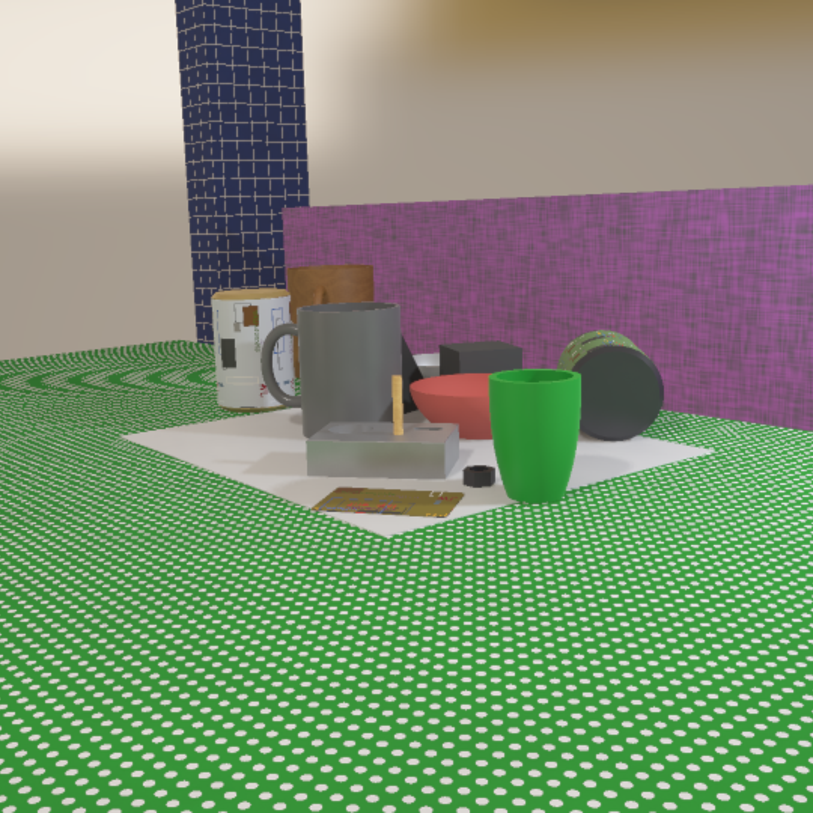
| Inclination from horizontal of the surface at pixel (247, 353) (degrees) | 90 |
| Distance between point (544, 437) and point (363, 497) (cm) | 12.2 |
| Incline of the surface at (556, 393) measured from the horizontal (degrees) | 89 |
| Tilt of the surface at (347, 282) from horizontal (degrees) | 90 |
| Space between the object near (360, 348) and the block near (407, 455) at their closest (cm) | 4.3 |
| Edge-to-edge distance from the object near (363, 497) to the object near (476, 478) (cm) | 1.6 |
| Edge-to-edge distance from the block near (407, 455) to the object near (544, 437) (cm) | 4.5 |
